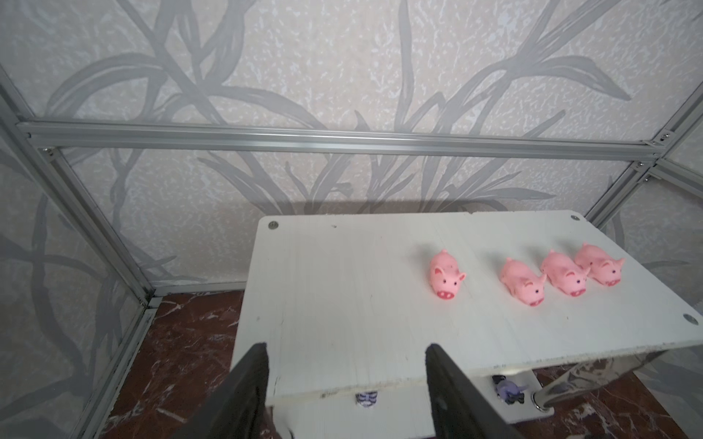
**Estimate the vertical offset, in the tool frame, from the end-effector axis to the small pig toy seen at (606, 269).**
Down: 3.6 inches

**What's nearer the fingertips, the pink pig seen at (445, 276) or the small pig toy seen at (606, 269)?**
The pink pig

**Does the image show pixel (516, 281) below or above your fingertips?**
Above

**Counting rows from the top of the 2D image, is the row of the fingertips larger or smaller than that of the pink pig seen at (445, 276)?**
Larger

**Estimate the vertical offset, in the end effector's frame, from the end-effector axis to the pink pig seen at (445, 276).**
Down: 3.0 inches

